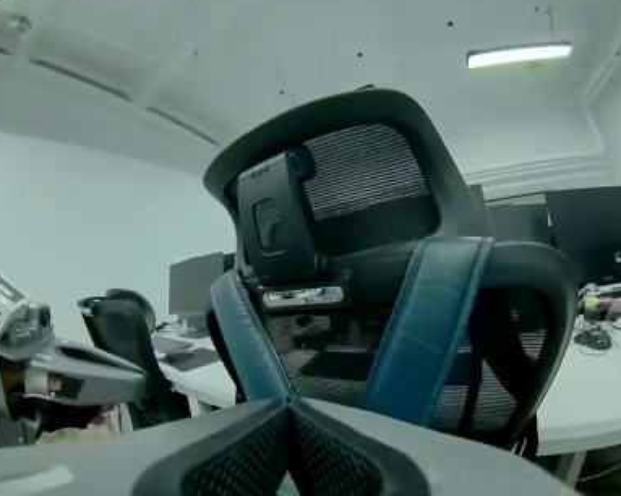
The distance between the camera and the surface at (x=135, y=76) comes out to 200 cm.
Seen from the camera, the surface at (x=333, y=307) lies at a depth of 22 cm.
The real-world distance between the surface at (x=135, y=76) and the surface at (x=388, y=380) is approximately 328 cm.
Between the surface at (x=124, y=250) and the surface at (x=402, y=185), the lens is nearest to the surface at (x=402, y=185).
